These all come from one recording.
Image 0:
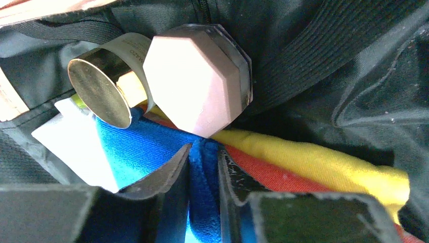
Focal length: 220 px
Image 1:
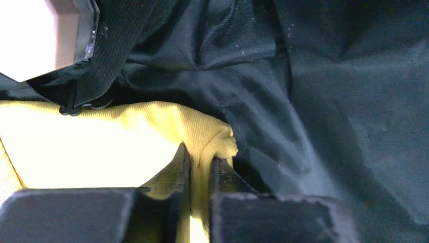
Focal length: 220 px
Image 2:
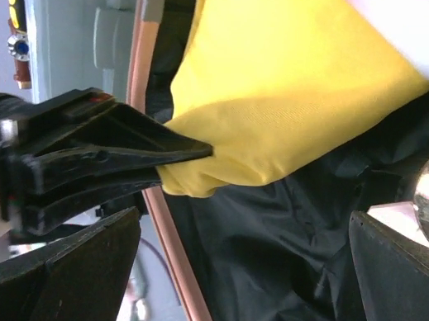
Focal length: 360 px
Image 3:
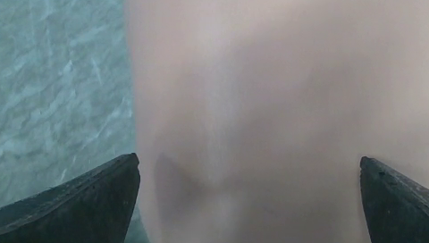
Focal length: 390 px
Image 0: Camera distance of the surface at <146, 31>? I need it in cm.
about 15.4 cm

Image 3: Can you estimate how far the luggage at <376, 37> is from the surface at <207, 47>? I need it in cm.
about 6.6 cm

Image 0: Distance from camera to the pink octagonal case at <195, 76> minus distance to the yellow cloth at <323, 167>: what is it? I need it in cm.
about -2.5 cm

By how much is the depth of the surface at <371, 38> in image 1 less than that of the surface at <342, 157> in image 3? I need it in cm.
6.8 cm

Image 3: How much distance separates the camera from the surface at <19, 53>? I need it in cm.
about 40.7 cm

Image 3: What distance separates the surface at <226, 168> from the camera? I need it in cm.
about 14.4 cm

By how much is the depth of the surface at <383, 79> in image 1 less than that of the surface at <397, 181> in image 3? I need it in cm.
2.3 cm

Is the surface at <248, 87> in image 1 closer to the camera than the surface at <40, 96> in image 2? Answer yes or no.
yes

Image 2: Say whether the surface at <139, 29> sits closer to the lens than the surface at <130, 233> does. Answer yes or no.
no

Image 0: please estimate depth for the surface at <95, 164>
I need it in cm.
about 21.6 cm

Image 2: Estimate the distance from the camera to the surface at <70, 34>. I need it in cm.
about 54.9 cm

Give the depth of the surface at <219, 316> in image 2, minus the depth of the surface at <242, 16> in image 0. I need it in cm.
23.5 cm

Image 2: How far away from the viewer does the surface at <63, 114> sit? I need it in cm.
about 24.8 cm

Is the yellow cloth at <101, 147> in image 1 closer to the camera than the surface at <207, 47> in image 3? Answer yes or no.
no

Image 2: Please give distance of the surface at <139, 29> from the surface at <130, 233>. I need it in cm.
about 33.4 cm

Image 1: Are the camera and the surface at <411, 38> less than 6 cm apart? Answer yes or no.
no

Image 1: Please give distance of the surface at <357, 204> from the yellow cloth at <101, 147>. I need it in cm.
about 18.4 cm

